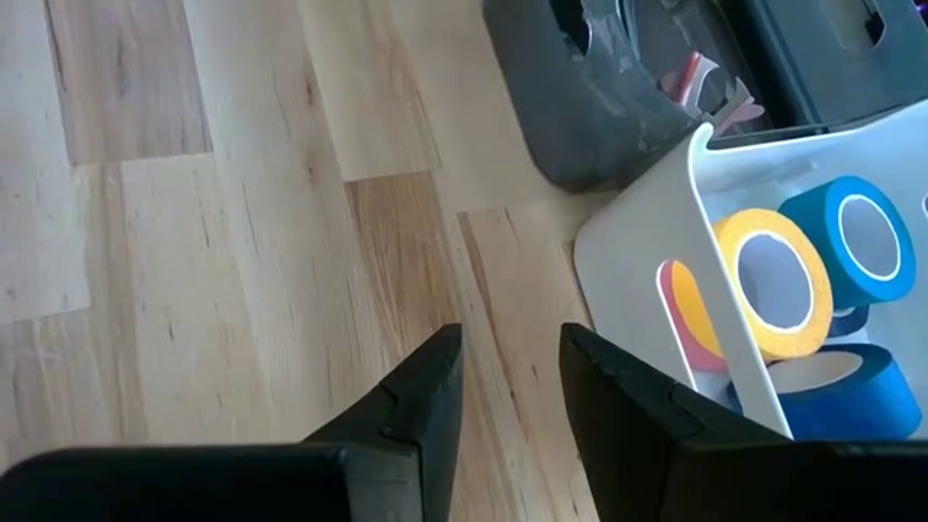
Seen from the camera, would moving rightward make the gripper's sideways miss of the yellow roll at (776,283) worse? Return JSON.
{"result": "no"}

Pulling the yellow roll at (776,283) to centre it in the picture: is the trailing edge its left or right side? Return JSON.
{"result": "right"}

